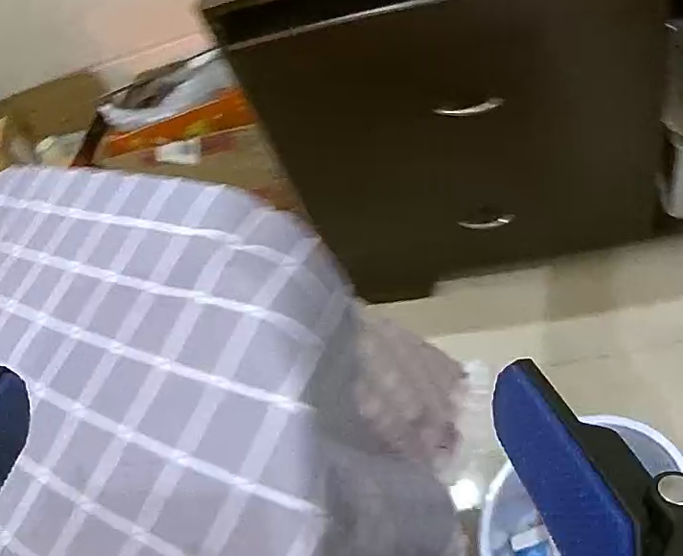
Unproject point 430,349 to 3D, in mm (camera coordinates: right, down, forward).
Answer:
(72, 58, 474)

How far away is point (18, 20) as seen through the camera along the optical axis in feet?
3.632

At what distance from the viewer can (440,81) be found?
71.2cm

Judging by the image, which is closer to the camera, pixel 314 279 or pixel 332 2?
pixel 314 279

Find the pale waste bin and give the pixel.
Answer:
(506,526)

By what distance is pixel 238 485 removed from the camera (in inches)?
8.86

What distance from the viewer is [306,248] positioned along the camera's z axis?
31.9cm

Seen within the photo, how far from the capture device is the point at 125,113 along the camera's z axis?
3.475ft

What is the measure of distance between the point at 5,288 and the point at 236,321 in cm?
18.2

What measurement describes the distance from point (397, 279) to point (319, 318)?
81.0 centimetres

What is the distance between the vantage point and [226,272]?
0.295 metres

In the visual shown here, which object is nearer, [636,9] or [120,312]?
[120,312]

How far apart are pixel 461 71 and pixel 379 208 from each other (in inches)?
11.39

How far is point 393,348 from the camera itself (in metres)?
0.399

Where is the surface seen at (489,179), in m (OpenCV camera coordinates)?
(0.225, -0.142, 0.863)

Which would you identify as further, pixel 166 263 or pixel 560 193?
pixel 560 193

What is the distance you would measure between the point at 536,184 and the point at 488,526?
51.2 centimetres

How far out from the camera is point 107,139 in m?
1.098
